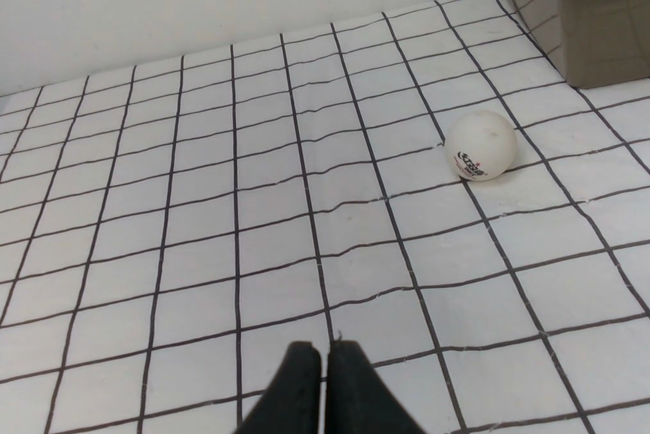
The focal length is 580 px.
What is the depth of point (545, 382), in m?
0.244
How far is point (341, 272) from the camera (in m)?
0.310
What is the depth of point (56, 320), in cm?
32.2
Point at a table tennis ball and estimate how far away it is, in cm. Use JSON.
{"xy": [480, 142], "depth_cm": 31.9}
